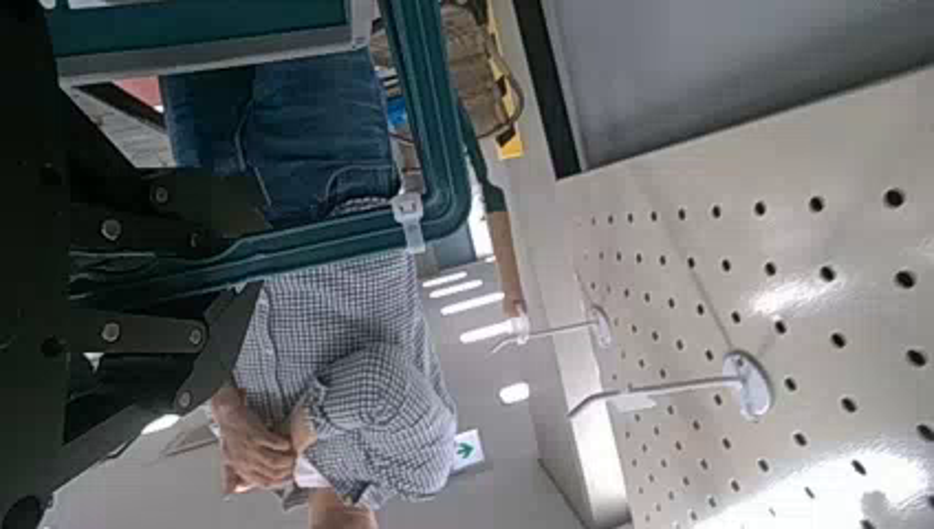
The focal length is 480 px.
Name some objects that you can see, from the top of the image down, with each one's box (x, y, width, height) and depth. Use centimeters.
1. white pegboard: [560, 71, 374, 458]; 20.3 cm
2. white metal hook: [489, 306, 123, 51]; 40.7 cm
3. white metal hook: [568, 350, 205, 71]; 25.6 cm
4. ceiling light: [500, 381, 31, 25]; 354.1 cm
5. green exit sign: [454, 430, 31, 44]; 335.0 cm

